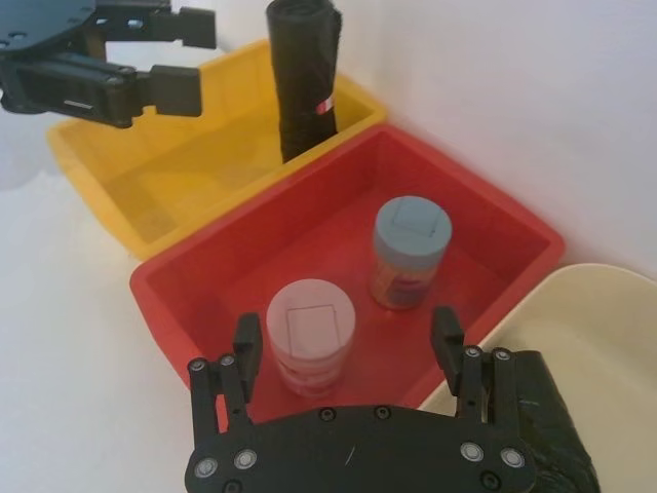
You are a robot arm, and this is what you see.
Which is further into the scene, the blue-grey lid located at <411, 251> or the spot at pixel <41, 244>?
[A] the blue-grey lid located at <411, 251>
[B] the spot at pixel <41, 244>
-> B
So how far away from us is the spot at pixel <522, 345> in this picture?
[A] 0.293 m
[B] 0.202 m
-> A
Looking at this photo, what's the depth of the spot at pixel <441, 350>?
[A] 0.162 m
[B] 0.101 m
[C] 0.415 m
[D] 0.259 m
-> A
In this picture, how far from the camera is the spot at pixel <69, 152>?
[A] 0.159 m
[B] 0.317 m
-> B
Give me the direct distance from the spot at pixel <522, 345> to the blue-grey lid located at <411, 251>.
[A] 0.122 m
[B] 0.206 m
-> A
